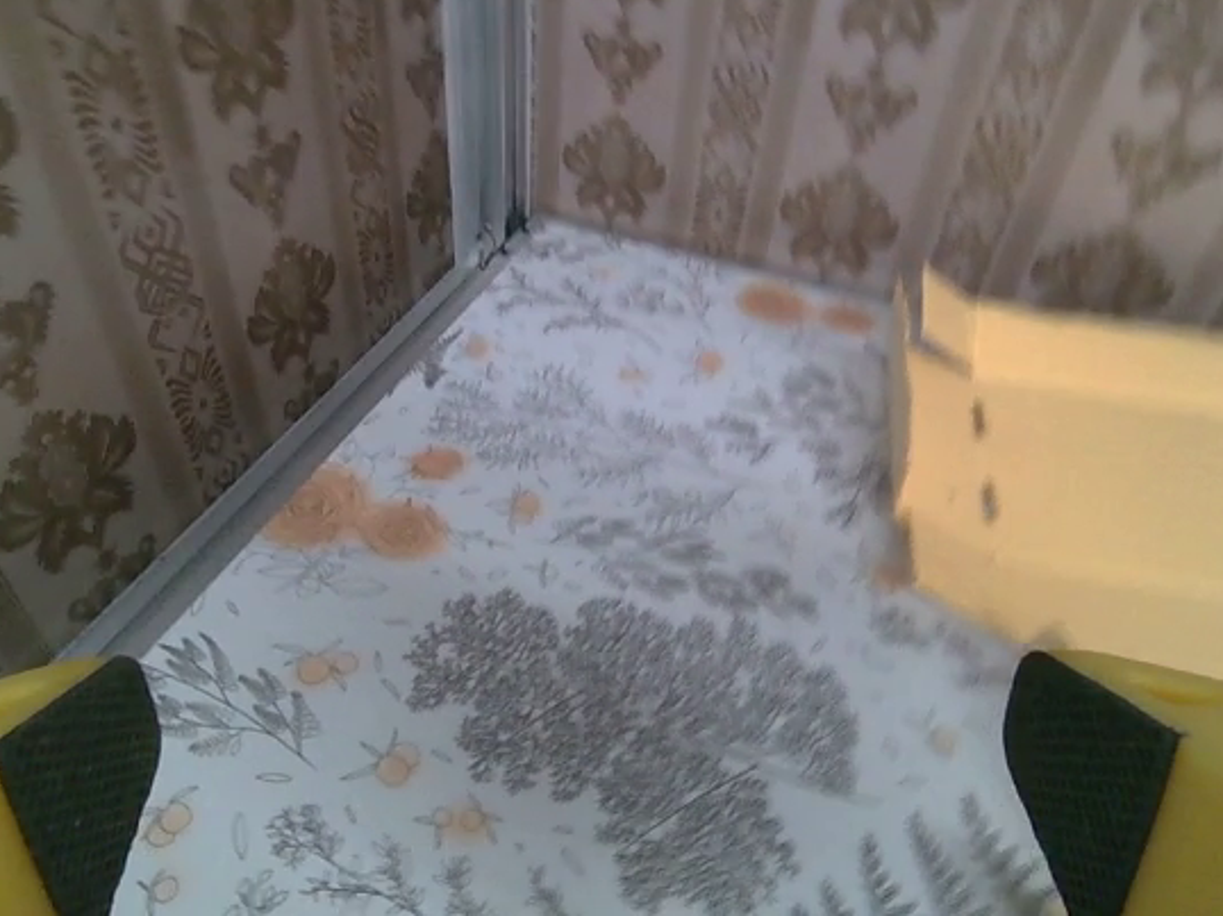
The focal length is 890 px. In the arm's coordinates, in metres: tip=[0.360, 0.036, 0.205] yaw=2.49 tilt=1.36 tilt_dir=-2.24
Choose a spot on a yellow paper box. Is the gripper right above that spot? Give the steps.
Yellow paper box: at (1101, 485)
Spot straight below the gripper: below the image
Offset right in the image ≈ 0.236 m
Offset up in the image ≈ 0.217 m
Image right, in the arm's axes = (cos(yaw), sin(yaw)) = (cos(2.49), sin(2.49)) = (-0.795, 0.606)
Image up, in the arm's axes = (-sin(yaw), cos(yaw)) = (-0.606, -0.795)
Move = offset right * image right + offset up * image up = 0.236 * (-0.795, 0.606) + 0.217 * (-0.606, -0.795) = (-0.319, -0.029) m
Goal = tip + move = (0.360, 0.036) + (-0.319, -0.029) = (0.041, 0.007) m
Length of the move = sqrt((-0.319)^2 + (-0.029)^2) = 0.320 m
Lined up (within 0.02 m)? 0.320 >= 0.02, so no
